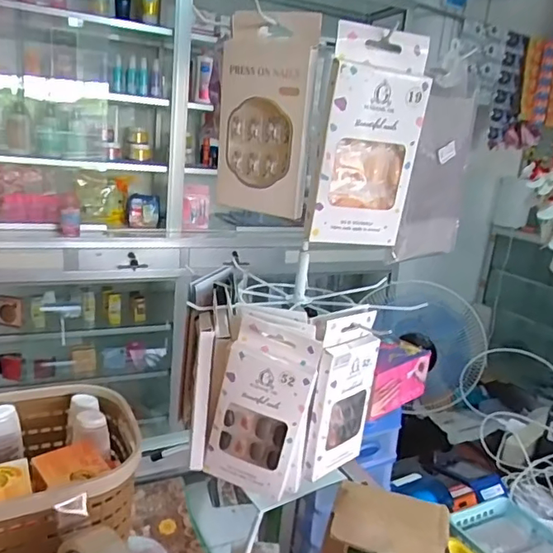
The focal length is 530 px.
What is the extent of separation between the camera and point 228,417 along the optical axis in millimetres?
430

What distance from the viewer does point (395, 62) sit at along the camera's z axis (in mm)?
357

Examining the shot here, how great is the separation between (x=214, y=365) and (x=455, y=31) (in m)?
2.312

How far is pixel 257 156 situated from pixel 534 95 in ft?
8.542

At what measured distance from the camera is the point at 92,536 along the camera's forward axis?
367 millimetres

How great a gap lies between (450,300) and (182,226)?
980mm

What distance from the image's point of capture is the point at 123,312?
73.39 inches

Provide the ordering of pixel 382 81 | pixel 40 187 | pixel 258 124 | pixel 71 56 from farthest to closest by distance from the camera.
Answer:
pixel 40 187 → pixel 71 56 → pixel 258 124 → pixel 382 81

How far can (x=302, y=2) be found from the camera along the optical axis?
6.604ft

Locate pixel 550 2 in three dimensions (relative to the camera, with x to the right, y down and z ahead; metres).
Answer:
(1.185, -1.185, 2.302)

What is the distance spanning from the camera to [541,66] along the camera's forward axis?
2507 mm

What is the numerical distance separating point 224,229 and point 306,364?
5.444ft

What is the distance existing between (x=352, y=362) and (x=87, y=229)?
5.103 ft

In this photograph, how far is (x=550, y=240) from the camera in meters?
1.132

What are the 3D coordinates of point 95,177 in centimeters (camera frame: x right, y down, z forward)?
(-65.2, -35.5, 191.3)

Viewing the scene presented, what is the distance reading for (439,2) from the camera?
2.223 m

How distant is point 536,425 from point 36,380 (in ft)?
4.989

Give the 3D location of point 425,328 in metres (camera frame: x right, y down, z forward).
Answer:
(0.473, 0.164, 1.689)

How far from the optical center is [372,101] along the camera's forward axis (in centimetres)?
35.1

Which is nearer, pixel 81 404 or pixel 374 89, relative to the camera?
pixel 374 89

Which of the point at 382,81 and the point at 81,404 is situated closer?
the point at 382,81

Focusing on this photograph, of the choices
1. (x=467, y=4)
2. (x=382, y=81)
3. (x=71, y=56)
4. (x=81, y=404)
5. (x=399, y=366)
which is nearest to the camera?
(x=382, y=81)

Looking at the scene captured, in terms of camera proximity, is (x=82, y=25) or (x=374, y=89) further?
(x=82, y=25)
